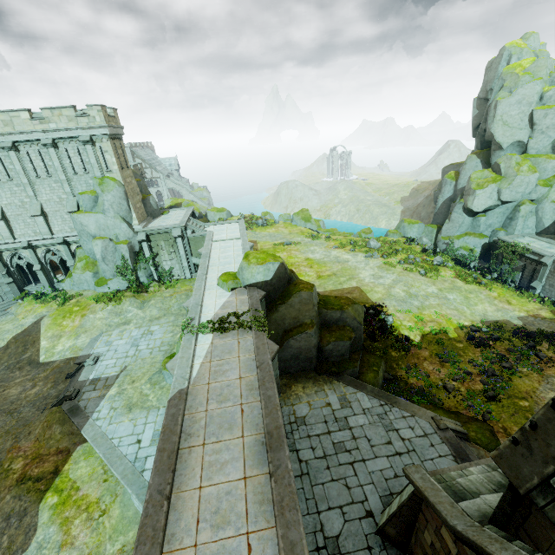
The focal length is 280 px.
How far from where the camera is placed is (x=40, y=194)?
85.0ft

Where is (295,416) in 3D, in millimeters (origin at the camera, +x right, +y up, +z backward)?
(972, -7614, -15180)

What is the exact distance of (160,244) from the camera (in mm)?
29172

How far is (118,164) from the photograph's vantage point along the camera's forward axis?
26219 millimetres

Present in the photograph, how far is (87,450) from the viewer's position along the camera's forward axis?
1521 cm

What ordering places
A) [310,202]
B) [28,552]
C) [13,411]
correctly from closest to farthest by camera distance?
[28,552]
[13,411]
[310,202]

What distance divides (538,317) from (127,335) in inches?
1331

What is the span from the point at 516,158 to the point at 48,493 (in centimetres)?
4449

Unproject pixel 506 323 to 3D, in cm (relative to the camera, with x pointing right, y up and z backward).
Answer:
(1815, -369, -2205)

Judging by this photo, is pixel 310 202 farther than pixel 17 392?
Yes

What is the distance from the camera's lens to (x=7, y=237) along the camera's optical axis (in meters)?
26.5

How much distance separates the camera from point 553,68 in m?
28.3

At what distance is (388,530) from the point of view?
9.95 meters

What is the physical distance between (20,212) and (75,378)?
18.2 m

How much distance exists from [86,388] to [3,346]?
11224mm

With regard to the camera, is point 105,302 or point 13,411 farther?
point 105,302

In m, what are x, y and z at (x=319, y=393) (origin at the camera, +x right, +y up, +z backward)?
(2.49, -6.85, -16.42)

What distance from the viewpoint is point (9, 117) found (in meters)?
23.0

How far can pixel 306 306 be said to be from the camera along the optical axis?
17.5 m

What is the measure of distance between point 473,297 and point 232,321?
74.0ft

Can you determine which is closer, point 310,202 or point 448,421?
point 448,421

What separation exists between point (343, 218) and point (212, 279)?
189 ft

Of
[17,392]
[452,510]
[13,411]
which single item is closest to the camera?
[452,510]
